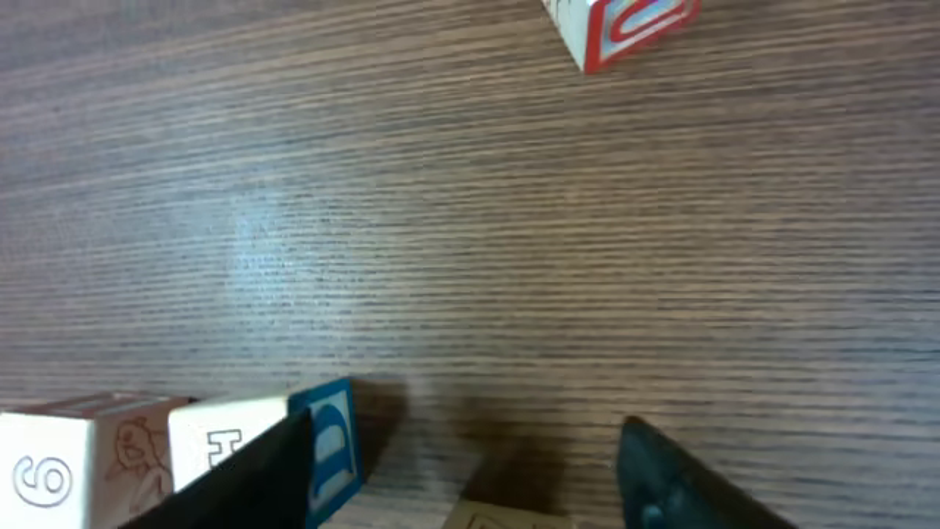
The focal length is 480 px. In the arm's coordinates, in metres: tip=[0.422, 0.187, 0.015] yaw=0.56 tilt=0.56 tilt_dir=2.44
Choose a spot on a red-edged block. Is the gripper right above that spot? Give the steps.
Red-edged block: pixel (608, 28)
Going straight down, the gripper lands at: (485, 411)
Error right in the picture ≈ 0.031 m
Error up in the picture ≈ 0.088 m
Picture right, in the arm's axes = (cos(yaw), sin(yaw)) = (cos(0.56), sin(0.56)) = (0.847, 0.531)
Picture up, in the arm's axes = (-sin(yaw), cos(yaw)) = (-0.531, 0.847)
Move = error right · picture right + error up · picture up = 0.031 · (0.847, 0.531) + 0.088 · (-0.531, 0.847) = (-0.020, 0.091) m
Goal = tip + move = (0.422, 0.187) + (-0.020, 0.091) = (0.402, 0.278) m
Length of the move = √((-0.020)² + 0.091²) = 0.093 m
Lined up (within 0.02 m)? 0.093 ≥ 0.02, so no
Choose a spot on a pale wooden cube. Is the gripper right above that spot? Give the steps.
Pale wooden cube: pixel (85, 443)
Going straight down, the gripper lands at: (485, 411)
Error right in the picture ≈ -0.090 m
Error up in the picture ≈ -0.006 m
Picture right, in the arm's axes = (cos(yaw), sin(yaw)) = (cos(0.56), sin(0.56)) = (0.847, 0.531)
Picture up, in the arm's axes = (-sin(yaw), cos(yaw)) = (-0.531, 0.847)
Move = error right · picture right + error up · picture up = -0.090 · (0.847, 0.531) + (-0.006) · (-0.531, 0.847) = (-0.073, -0.053) m
Goal = tip + move = (0.422, 0.187) + (-0.073, -0.053) = (0.349, 0.134) m
Length of the move = √((-0.073)² + (-0.053)²) = 0.090 m
Lined up (within 0.02 m)? 0.090 ≥ 0.02, so no
